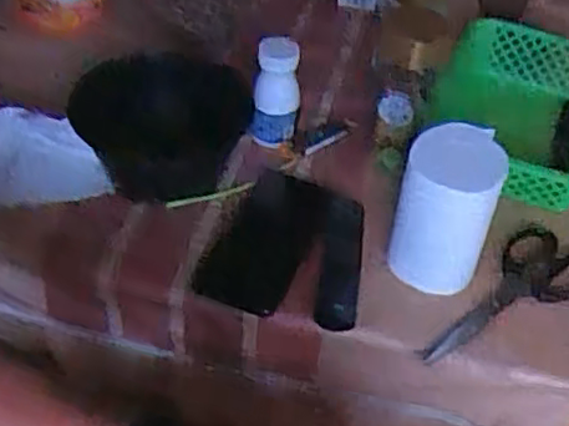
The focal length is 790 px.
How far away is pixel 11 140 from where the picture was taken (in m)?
0.76

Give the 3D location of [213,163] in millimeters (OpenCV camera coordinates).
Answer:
(-67, -46, 746)

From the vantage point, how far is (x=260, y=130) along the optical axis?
0.80 meters

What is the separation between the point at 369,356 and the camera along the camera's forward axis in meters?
0.68

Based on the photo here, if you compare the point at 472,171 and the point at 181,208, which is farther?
the point at 181,208

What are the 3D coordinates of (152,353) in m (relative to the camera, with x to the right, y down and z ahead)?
(-0.124, 0.131, 0.753)

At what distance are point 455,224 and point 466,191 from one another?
0.04 metres

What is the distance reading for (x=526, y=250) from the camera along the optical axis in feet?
2.37

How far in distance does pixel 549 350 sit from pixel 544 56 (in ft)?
1.26

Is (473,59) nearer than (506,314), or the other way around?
(506,314)

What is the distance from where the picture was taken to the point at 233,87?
75.8cm

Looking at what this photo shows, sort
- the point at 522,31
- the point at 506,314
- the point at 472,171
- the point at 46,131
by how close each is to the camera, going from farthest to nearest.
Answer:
1. the point at 522,31
2. the point at 46,131
3. the point at 506,314
4. the point at 472,171

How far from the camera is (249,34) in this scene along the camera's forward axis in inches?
36.33

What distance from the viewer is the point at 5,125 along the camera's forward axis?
2.496 ft

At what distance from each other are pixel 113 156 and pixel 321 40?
0.31 metres

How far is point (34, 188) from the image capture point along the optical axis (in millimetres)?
766

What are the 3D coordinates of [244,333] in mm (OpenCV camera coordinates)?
(-34, 104, 691)

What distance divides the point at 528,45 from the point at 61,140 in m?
0.52

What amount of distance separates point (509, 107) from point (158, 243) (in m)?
0.46

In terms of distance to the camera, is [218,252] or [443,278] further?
[218,252]

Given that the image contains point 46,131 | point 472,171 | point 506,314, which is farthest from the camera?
point 46,131

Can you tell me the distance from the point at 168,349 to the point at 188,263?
9.3 centimetres

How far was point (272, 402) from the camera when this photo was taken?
0.76 m
